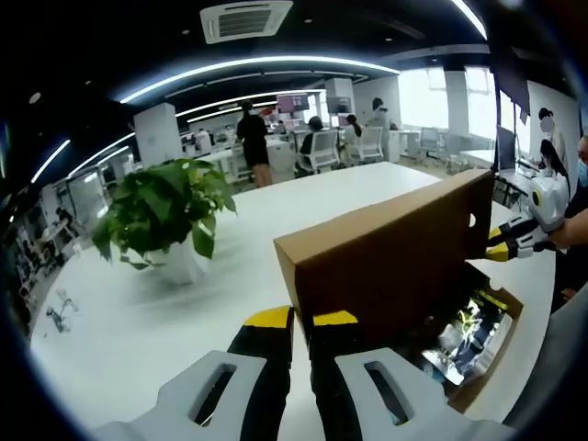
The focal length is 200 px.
camera to the potted plant at (165,207) distance pls
Measure in centimeters. Roughly is fine. Write numbers in words. Twenty-six centimetres
The point at (363,98) and the point at (299,96): which of them is farther from the lens? The point at (363,98)
Compute the norm of the vector from the potted plant at (165,207) to the point at (331,115). Measure in centimeters. Roughly is fine. Write numbers in words. Three hundred eighty-two centimetres
is the point at (302,87) nearer to camera compared to the point at (331,115)
Yes or no? No
How far from the camera would you say the point at (226,275) is? Measure in centimeters. Roughly is fine. Write numbers in words. Forty-three centimetres
